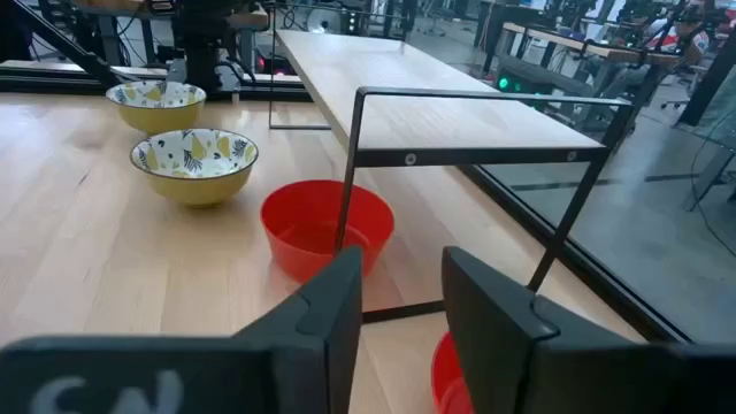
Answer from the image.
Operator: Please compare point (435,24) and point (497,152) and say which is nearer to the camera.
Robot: point (497,152)
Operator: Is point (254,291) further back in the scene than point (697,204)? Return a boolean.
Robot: false
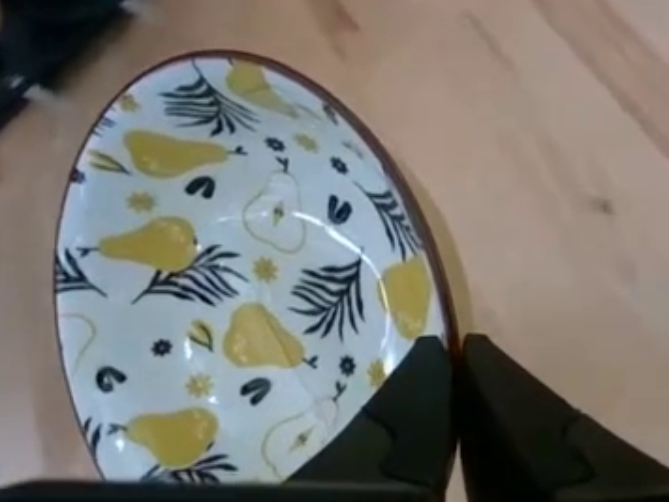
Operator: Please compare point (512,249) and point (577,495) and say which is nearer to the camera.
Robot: point (577,495)
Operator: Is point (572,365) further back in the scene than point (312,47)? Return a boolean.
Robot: false
